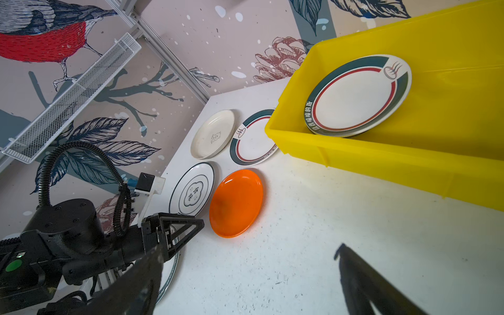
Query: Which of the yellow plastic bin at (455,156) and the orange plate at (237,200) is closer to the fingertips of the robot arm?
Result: The yellow plastic bin.
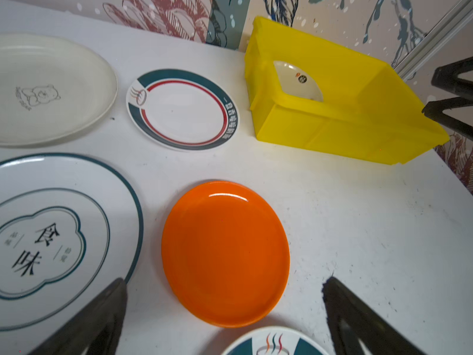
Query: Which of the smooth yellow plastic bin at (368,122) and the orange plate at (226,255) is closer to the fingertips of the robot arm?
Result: The orange plate.
